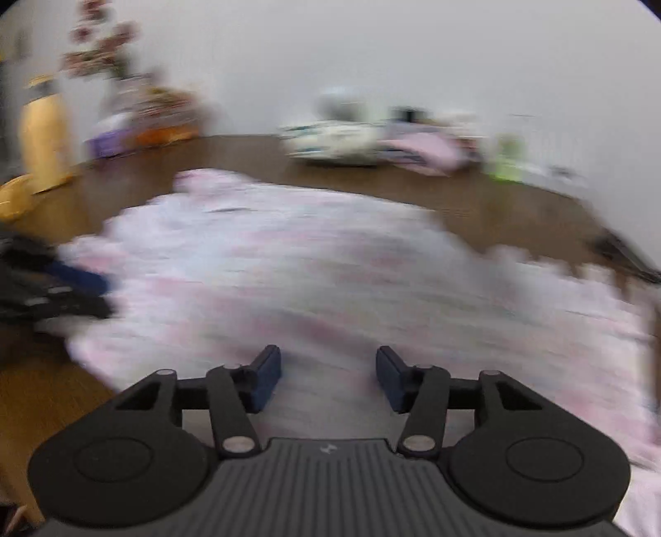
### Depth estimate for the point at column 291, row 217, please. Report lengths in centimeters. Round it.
approximately 29 centimeters

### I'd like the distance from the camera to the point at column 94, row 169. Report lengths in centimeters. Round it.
approximately 60 centimeters

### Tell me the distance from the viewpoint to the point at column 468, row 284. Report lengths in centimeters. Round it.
approximately 22 centimeters

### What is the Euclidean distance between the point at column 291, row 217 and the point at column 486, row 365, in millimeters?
approximately 216 millimeters

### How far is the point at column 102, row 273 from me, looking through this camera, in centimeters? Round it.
approximately 22 centimeters

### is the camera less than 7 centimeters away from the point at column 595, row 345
no

